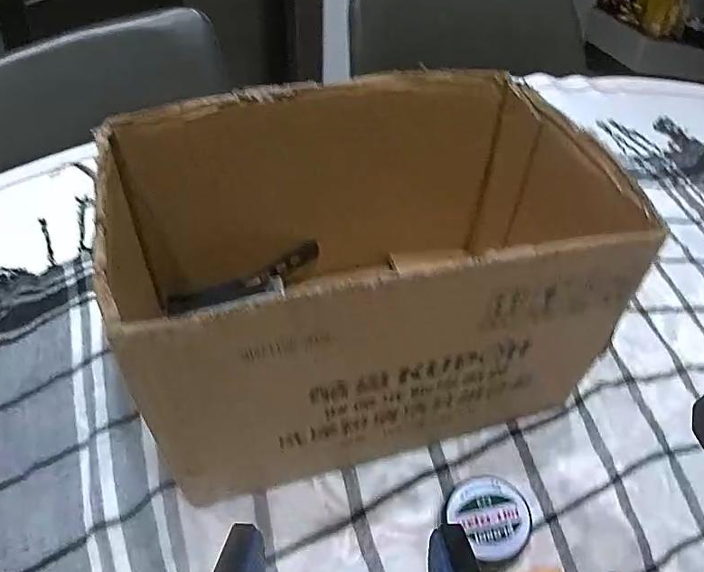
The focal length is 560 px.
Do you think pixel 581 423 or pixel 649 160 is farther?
pixel 649 160

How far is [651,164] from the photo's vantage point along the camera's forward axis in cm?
55.1

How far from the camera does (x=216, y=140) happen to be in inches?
11.01

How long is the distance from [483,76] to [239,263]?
18.6cm

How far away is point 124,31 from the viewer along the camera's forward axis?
519mm

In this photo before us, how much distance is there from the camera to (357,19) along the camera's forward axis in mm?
629

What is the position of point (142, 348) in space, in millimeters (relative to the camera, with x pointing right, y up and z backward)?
(-66, -18, -166)

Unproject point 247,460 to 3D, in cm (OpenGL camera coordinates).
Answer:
(-4.8, -7.9, -24.1)

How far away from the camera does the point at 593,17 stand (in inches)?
95.08

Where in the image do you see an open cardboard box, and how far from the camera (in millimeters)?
(398, 363), 219 millimeters

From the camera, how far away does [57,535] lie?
0.250m

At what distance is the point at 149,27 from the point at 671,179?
0.578m

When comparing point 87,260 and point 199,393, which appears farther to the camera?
point 87,260

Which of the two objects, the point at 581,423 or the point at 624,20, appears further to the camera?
the point at 624,20

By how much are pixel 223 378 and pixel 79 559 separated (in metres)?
0.154

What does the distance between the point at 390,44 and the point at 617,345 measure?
1.526ft

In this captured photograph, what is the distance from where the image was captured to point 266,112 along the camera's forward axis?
278 mm

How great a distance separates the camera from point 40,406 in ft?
1.010

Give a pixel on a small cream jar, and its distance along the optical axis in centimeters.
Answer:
[490, 520], 25.2 centimeters
